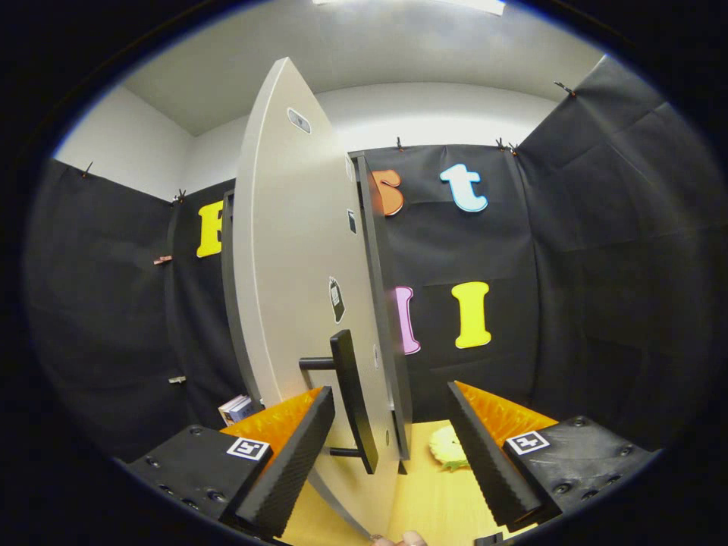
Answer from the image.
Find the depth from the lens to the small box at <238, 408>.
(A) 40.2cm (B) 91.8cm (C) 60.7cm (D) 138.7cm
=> C
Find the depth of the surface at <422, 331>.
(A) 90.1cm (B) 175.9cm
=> A
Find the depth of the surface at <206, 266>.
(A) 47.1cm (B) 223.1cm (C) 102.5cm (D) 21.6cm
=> C
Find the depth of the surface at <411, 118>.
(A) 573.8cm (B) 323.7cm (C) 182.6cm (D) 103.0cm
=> D
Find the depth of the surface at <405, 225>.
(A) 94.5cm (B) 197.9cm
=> A
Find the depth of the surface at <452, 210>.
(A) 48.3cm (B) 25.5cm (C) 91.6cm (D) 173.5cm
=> C
